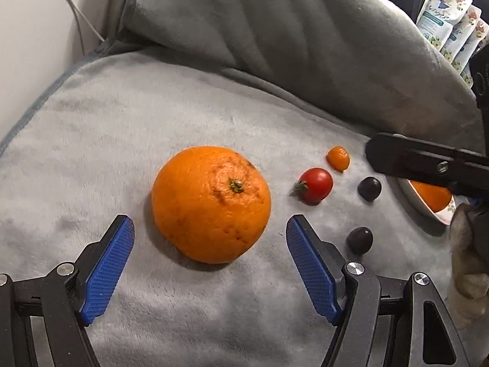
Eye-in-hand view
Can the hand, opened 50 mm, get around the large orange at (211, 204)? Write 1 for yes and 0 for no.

0

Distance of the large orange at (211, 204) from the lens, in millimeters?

125 mm.

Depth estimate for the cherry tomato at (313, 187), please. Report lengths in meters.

0.202 m.

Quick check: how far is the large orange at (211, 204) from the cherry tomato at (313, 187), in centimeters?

11.7 cm.

